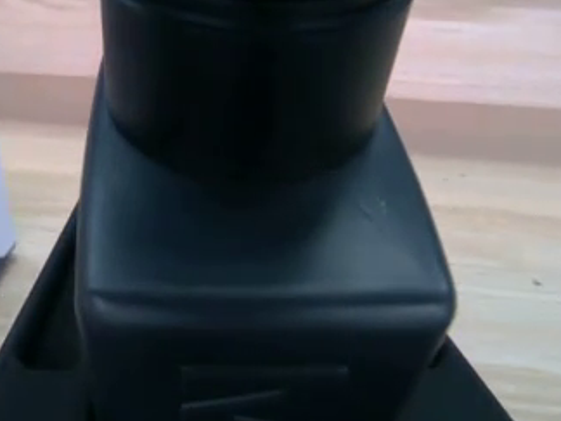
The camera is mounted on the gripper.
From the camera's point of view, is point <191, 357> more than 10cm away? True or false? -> False
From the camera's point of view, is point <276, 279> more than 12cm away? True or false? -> False
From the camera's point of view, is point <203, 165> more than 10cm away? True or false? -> False
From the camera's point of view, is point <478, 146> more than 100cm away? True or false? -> False
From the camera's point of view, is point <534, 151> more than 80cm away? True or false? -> False
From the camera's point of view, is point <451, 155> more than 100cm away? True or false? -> False
